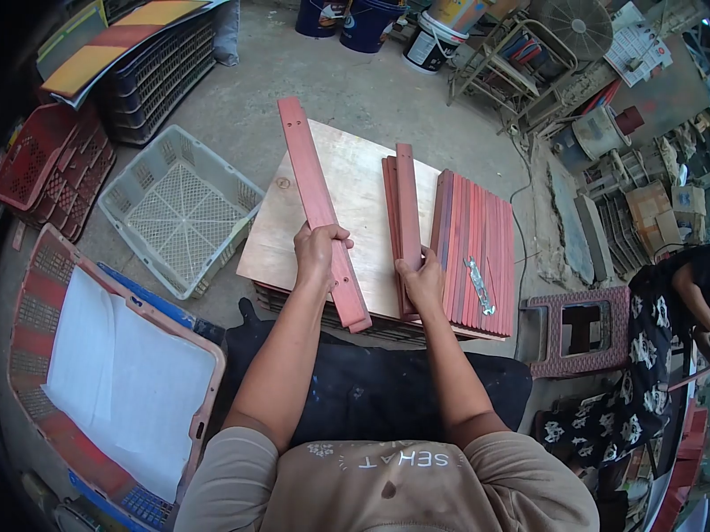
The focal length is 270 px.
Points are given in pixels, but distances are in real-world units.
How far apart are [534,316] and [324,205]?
1.078 m

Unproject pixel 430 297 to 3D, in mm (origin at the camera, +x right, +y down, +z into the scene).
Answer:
(116, 49, 411)

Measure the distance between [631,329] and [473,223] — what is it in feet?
2.303

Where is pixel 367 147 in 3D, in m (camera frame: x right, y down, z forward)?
(0.025, -0.285, 0.614)

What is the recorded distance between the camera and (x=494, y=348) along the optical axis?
960mm

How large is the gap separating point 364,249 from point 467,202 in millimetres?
286

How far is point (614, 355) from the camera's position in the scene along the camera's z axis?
1.853 ft

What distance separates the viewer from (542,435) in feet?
2.624

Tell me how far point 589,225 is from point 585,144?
1.783ft

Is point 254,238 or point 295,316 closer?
point 295,316

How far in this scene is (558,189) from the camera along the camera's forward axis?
1.273m

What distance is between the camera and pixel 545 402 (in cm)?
95.6

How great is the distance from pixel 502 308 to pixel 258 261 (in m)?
0.523

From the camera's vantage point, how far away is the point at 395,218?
1.771 ft

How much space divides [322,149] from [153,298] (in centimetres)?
47.8

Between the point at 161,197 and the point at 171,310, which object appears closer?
the point at 171,310

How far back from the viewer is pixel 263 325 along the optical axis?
0.361 metres

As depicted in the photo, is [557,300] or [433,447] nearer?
[433,447]

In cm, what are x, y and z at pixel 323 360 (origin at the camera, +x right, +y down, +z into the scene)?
(-4.9, 14.1, 39.2)

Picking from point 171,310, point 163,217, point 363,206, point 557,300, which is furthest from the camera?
point 557,300

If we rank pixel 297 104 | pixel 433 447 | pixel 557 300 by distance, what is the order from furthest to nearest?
1. pixel 557 300
2. pixel 297 104
3. pixel 433 447

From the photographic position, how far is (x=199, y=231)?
2.467 ft

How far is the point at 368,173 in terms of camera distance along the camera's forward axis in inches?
23.07
